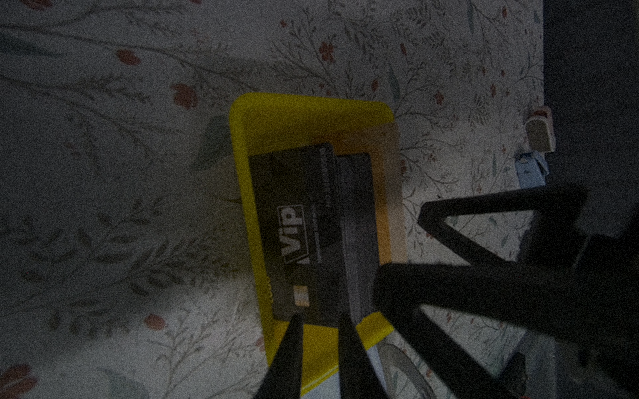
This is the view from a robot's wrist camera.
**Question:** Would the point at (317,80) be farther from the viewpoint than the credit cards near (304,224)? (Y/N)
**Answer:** Y.

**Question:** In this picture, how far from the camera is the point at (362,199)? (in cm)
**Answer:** Estimated at 11.9cm.

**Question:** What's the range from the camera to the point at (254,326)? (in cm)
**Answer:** It's about 13.5cm away.

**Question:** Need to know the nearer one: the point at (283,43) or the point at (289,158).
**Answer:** The point at (289,158) is closest.

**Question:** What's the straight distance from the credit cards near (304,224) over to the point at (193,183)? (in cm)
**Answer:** I get 6.1cm.

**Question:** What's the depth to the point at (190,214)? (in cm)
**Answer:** Approximately 11.5cm.

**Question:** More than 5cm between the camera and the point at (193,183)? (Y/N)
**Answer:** Y.

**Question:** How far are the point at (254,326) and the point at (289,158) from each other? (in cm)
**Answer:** Close to 9.7cm.

